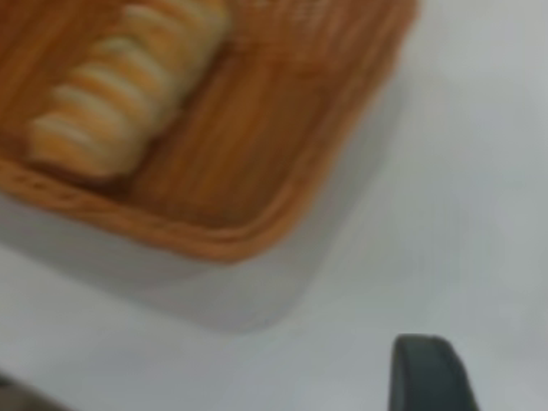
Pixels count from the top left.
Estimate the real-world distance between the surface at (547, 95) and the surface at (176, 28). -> 22.3 cm
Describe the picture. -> A blurry view from above shows a piece of bread in a brown basket on a white surface, with a dark gripper tip at the bottom edge.
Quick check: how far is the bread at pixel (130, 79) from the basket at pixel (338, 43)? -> 12.3 cm
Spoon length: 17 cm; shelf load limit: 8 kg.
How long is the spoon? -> The spoon is 17 cm long.
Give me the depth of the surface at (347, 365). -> 45.4 cm
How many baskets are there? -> Just one
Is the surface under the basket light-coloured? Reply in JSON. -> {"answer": "yes"}
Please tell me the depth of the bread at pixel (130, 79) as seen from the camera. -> 46.6 cm
